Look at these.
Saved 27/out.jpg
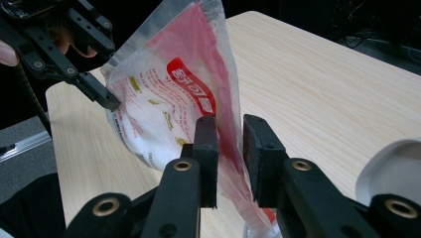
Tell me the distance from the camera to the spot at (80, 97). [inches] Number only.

17.2

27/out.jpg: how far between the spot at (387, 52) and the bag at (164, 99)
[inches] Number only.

73.9

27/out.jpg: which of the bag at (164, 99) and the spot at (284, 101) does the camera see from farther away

spot at (284, 101)

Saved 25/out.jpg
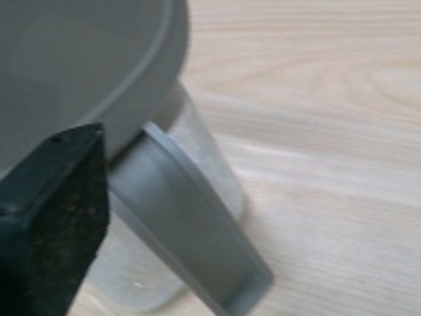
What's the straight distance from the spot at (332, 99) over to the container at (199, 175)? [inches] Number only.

5.1

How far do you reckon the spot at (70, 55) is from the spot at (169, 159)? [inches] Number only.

1.3

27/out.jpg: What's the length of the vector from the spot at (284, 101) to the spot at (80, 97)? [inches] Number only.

15.7

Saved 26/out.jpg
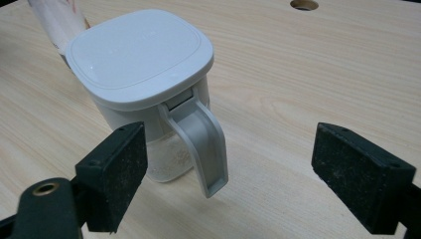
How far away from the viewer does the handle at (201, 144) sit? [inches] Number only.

4.8

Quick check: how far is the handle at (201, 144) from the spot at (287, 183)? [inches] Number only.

4.2

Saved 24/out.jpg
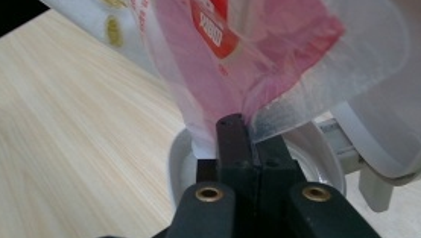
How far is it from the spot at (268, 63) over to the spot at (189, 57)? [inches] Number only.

1.5

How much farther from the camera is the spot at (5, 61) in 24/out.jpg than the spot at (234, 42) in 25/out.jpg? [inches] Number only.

7.4

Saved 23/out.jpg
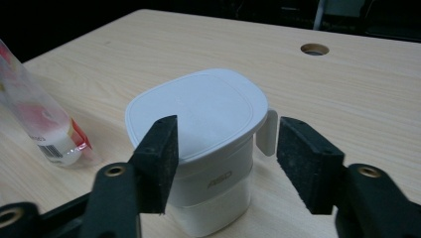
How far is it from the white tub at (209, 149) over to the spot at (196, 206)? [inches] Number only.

2.0

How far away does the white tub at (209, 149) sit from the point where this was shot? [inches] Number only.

4.7

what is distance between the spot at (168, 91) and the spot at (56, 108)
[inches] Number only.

5.0

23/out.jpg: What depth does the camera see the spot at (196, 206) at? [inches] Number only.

5.8

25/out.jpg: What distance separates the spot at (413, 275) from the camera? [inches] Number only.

6.5

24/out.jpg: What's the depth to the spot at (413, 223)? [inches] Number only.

8.4

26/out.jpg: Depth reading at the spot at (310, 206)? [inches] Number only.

6.9

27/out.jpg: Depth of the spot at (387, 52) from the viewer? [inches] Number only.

58.3

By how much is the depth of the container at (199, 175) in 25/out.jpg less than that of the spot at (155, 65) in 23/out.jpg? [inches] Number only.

11.4

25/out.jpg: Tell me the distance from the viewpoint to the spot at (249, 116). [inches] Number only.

9.5

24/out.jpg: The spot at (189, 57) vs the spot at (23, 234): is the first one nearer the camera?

yes

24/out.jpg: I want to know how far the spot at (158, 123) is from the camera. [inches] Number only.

12.7

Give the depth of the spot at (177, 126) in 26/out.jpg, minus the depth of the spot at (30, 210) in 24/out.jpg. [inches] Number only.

-6.7

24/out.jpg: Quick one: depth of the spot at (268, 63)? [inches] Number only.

4.5

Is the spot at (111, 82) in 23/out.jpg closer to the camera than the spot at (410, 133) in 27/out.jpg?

no

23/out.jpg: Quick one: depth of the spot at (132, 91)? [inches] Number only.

14.1

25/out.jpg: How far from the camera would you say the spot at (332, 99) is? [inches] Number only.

9.0

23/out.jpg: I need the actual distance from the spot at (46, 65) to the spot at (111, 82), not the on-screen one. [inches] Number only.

7.9

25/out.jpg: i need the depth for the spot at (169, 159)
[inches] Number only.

4.7

